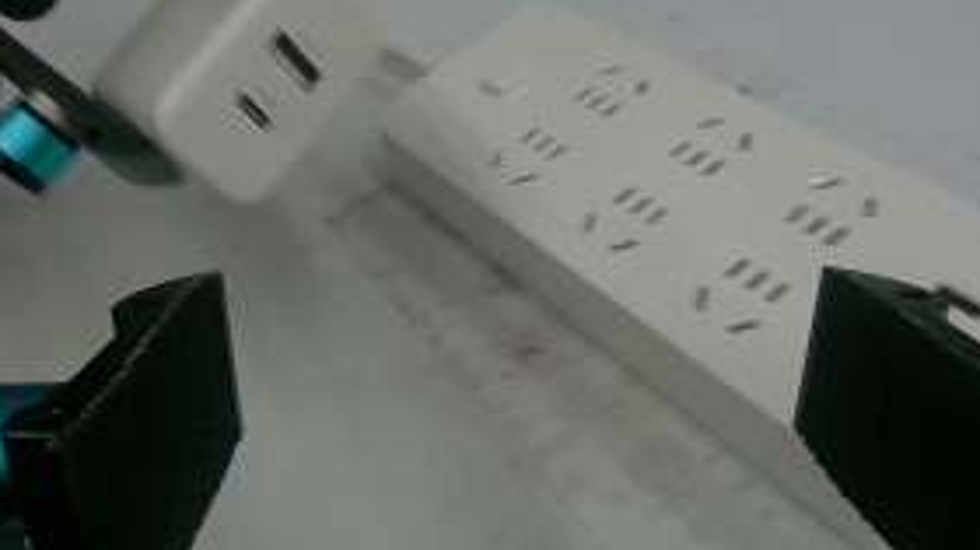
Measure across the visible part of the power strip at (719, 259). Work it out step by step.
Actual size ~ 8.9 cm
Edge pixels: (634, 369), (817, 135)
Apparent size = sqrt((817 - 634)**2 + (369 - 135)**2) = 297 px
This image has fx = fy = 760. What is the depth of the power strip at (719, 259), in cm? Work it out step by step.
Distance from the camera = focal length * actual size / apparent size = 760 * 8.9 / 297 = 22.8 cm
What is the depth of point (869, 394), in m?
0.10
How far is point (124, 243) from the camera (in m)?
0.30
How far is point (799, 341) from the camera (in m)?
0.19
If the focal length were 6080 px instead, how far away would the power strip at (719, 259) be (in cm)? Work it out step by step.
Distance from the camera = focal length * actual size / apparent size = 6080 * 8.9 / 297 = 182.2 cm
